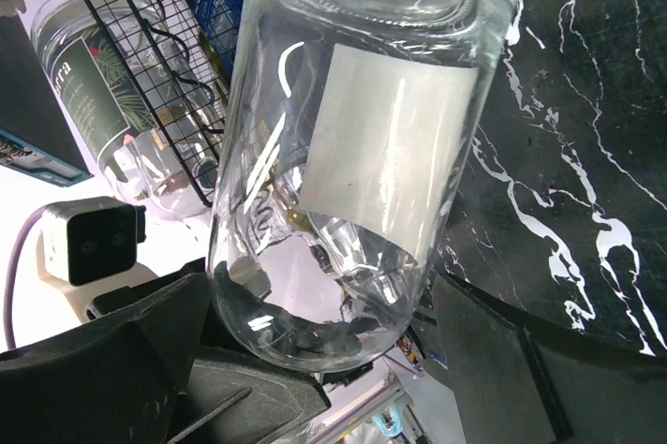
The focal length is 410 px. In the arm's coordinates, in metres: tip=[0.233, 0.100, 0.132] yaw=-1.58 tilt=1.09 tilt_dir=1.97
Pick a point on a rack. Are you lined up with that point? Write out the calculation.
Rack: pixel (191, 14)
Where the gripper would land, going straight down: (570, 133)
Offset right in the picture ≈ -0.252 m
Offset up in the picture ≈ -0.100 m (measured in the arm's xy plane; from this camera angle, the point appears above the landing spot)
Picture right, in the arm's axes = (cos(yaw), sin(yaw)) = (cos(-1.58), sin(-1.58)) = (-0.009, -1.000)
Picture up, in the arm's axes = (-sin(yaw), cos(yaw)) = (1.000, -0.009)
Move = offset right × picture right + offset up × picture up = -0.252 × (-0.009, -1.000) + (-0.100) × (1.000, -0.009) = (-0.098, 0.253) m
New position = tip + move = (0.233, 0.100) + (-0.098, 0.253) = (0.135, 0.353) m
Length of the move = √((-0.098)² + 0.253²) = 0.271 m
Lined up (within 0.02 m)? 0.271 ≥ 0.02, so no
